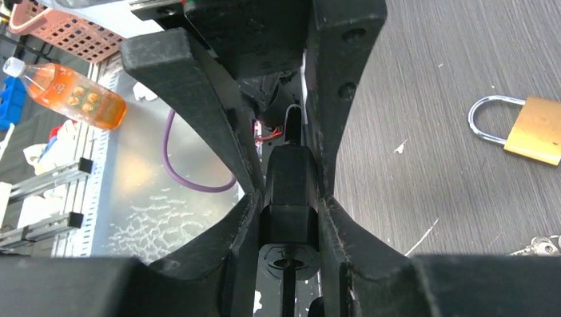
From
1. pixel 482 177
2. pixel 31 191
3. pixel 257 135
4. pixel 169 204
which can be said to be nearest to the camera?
pixel 482 177

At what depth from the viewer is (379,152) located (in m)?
0.44

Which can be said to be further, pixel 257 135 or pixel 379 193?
pixel 257 135

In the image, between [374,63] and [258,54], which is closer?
[258,54]

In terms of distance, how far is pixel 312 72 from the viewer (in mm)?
132

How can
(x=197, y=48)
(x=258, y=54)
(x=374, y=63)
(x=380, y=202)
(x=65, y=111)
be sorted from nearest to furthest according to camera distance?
(x=197, y=48), (x=258, y=54), (x=380, y=202), (x=374, y=63), (x=65, y=111)

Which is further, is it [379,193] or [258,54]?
[379,193]

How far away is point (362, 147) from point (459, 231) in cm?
15.4

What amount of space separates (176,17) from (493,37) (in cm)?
43.1

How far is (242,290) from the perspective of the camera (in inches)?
3.46

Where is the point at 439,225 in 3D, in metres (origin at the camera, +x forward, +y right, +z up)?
(0.374, 0.176, -0.074)

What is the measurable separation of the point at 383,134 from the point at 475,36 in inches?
6.62

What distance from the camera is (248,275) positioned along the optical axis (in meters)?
0.10

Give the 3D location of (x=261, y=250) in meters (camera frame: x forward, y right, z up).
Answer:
(0.137, -0.007, -0.036)

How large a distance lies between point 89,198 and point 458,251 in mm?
673

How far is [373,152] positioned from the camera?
441 millimetres

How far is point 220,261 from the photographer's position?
7.5 centimetres

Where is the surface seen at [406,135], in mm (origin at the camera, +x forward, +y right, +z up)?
(427, 158, 29)

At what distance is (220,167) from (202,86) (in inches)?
17.68

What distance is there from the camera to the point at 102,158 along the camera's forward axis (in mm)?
729

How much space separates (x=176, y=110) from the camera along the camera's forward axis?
0.13 meters

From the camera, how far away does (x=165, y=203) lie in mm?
599

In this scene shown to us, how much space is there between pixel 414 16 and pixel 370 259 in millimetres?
490
